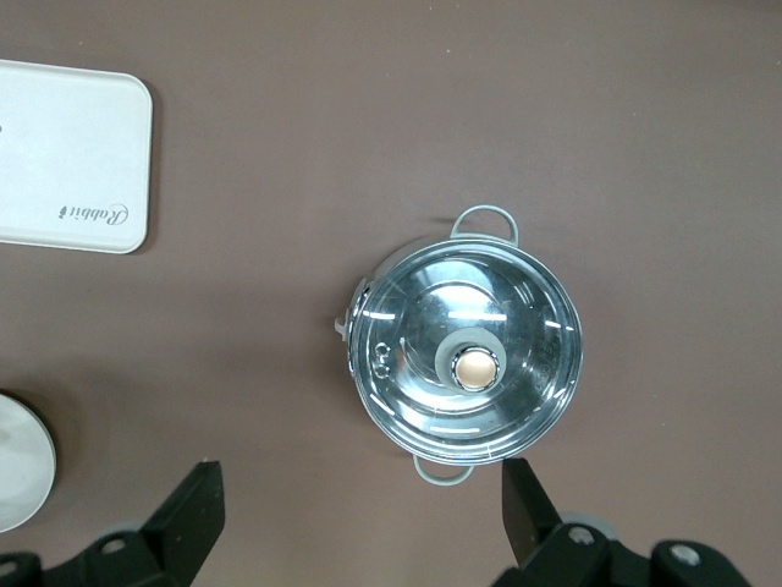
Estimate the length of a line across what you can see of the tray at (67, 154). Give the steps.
True span ≈ 22.5 cm
Opposite edges: (67, 248), (78, 69)
Span in pixels = sqrt((78 - 67)^2 + (248 - 69)^2) = 179 px
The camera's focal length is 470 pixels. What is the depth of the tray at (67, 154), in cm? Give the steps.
Distance = focal length * true span / span in pixels = 470 * 22.5 / 179 = 59.1 cm
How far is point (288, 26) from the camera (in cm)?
58.4
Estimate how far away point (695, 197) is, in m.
0.614
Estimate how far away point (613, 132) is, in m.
0.603
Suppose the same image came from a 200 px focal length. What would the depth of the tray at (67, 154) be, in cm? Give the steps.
Distance = focal length * true span / span in pixels = 200 * 22.5 / 179 = 25.1 cm
